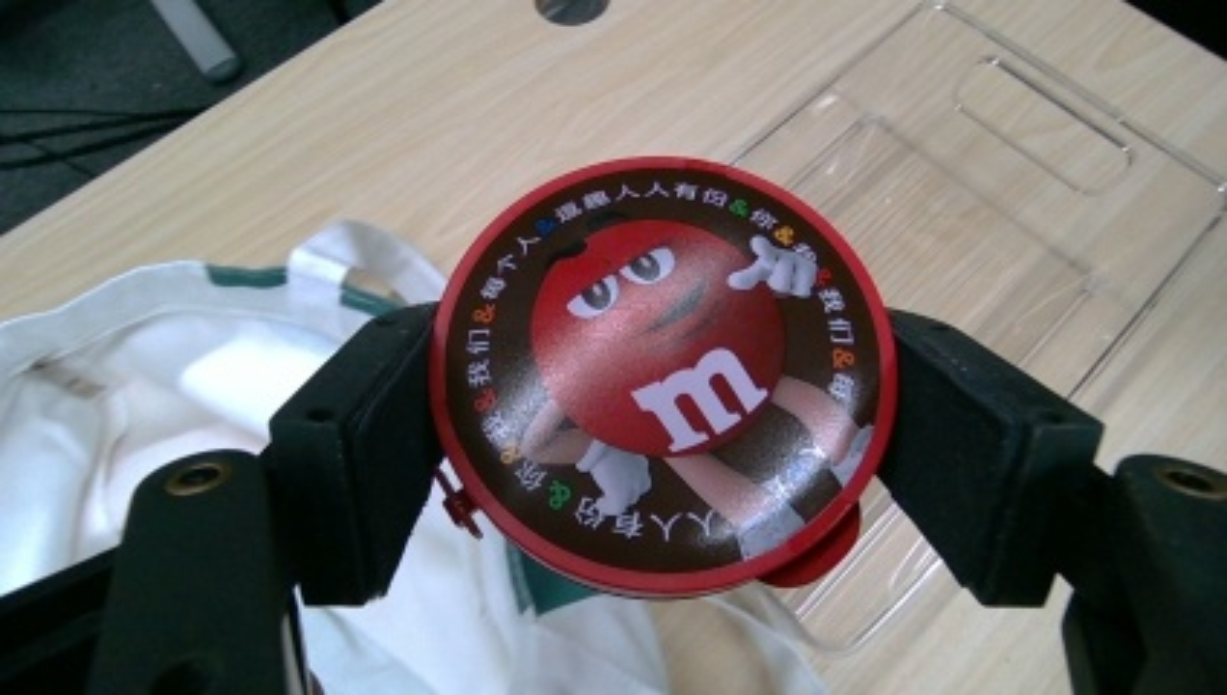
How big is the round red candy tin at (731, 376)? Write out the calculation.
Physical span ≈ 6.6 cm
Edge pixels: (432, 376), (895, 376)
Span in pixels = 895 - 432 = 463 px
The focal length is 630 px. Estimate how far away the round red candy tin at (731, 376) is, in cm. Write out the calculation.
Distance from the camera = focal length · physical span / span in pixels = 630 · 6.6 / 463 = 9.0 cm
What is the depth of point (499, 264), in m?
0.10
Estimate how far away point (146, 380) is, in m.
0.29
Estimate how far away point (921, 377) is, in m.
0.09
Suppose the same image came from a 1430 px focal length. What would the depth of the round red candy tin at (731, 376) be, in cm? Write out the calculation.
Distance from the camera = focal length · physical span / span in pixels = 1430 · 6.6 / 463 = 20.4 cm
